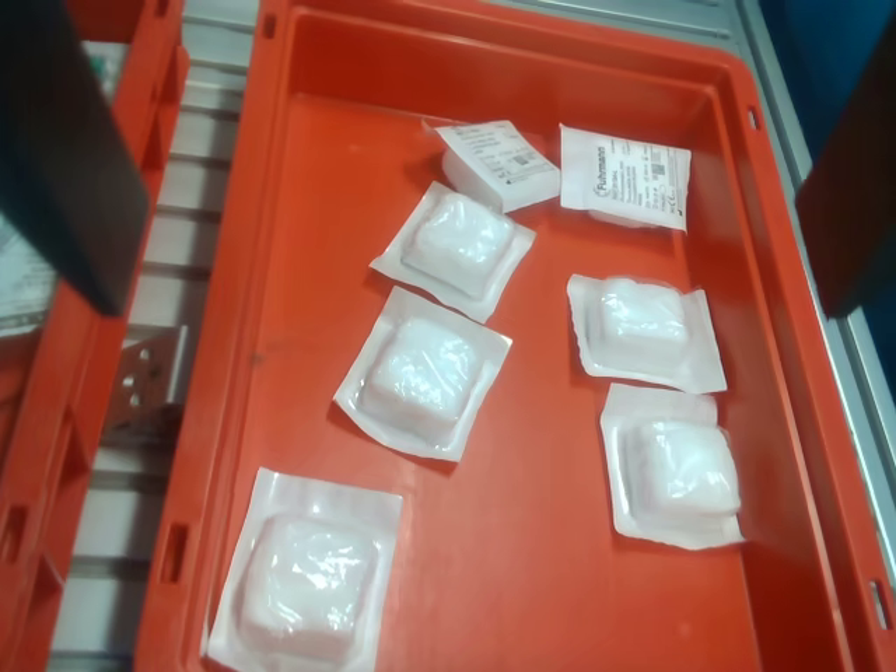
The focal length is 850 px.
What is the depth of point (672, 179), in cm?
54.2
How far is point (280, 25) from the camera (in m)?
0.465
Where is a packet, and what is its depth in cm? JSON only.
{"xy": [417, 381], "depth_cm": 41.8}
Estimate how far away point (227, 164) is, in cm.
50.1
